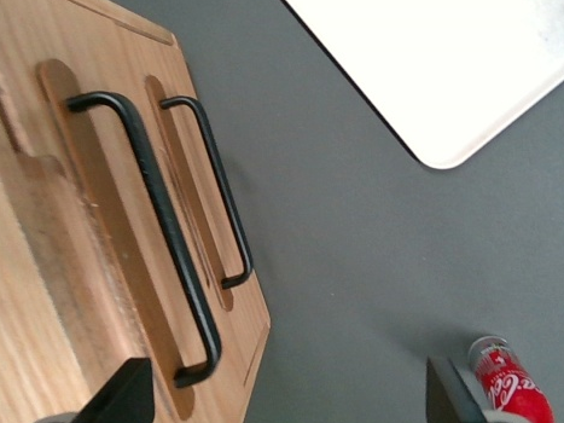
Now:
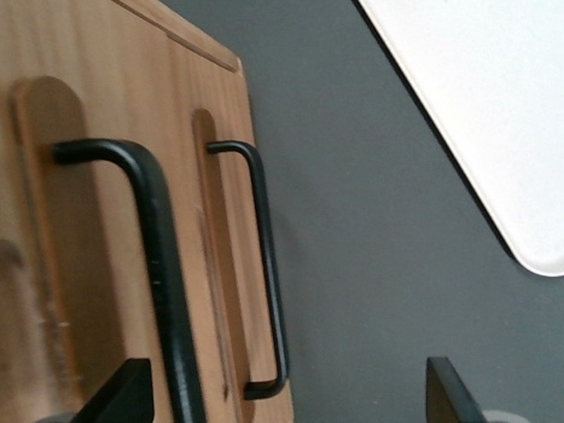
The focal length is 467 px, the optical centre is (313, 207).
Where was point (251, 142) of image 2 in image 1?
[194, 96]
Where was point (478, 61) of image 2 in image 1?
[364, 6]
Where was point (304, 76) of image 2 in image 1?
[228, 40]
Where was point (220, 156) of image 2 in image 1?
[171, 110]
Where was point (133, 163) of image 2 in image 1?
[118, 103]
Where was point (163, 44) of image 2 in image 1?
[112, 29]
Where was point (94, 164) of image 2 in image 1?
[90, 113]
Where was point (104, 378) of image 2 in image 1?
[123, 242]
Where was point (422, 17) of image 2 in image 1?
out of view
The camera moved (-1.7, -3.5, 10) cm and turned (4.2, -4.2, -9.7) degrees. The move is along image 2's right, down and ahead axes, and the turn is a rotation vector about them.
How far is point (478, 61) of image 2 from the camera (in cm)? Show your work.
In image 1: (364, 6)
Lens distortion: small
Corrected for the turn = (364, 6) rotated by (-4.2, 4.2, 9.7) degrees = (427, 57)
Disparity in x = 427 - 478 = -51 px
Pixels from centre = 427 - 313 = 114 px
Depth = (focal length · move right - pixels from centre · move ahead) / disparity = (467 · (-1.7) - 114 · 10) / (-51) = (-793.9 - 1140) / (-51) = -1933.9 / (-51) = 37.9 cm
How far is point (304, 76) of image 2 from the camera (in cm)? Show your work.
In image 1: (228, 40)
Lens distortion: small
Corrected for the turn = (228, 40) rotated by (-4.2, 4.2, 9.7) degrees = (290, 70)
Disparity in x = 290 - 304 = -14 px
Pixels from centre = 290 - 313 = -23 px
Depth = (focal length · move right - pixels from centre · move ahead) / disparity = (467 · (-1.7) - (-23) · 10) / (-14) = (-793.9 - (-230)) / (-14) = -563.9 / (-14) = 40.3 cm
